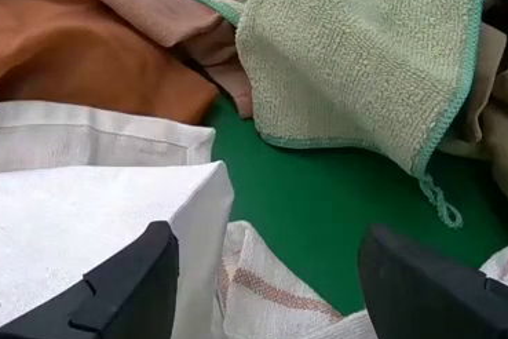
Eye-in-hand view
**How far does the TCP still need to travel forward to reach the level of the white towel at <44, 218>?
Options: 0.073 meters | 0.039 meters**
0.039 meters

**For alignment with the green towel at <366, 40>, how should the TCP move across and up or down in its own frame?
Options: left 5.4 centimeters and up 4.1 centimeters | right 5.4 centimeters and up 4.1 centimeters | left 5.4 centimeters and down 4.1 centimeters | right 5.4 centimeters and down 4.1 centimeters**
right 5.4 centimeters and up 4.1 centimeters

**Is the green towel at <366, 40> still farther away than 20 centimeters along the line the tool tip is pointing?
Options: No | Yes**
No

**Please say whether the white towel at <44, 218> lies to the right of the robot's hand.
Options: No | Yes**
No

